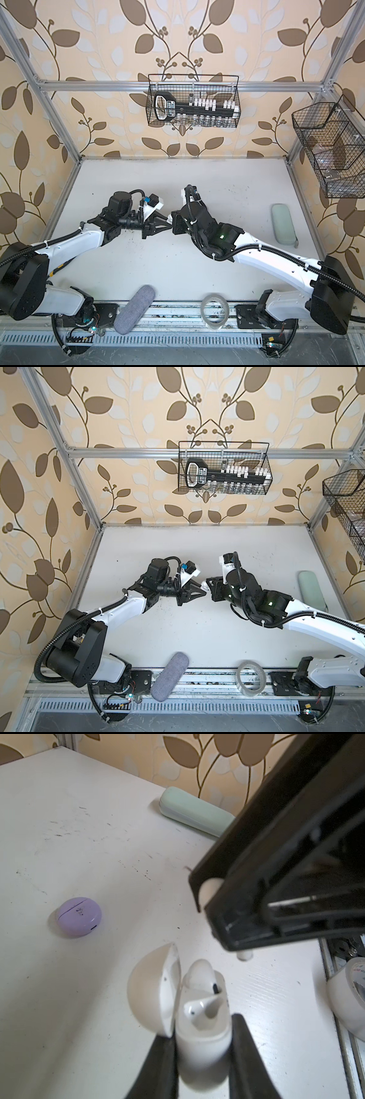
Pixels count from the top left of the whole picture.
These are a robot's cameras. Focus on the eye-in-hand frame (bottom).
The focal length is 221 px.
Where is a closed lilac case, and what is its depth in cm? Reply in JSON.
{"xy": [79, 916], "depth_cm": 26.9}
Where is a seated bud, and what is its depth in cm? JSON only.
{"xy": [198, 977], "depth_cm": 9.7}
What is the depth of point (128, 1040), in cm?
22.2
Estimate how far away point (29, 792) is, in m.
0.429
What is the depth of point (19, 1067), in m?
0.187
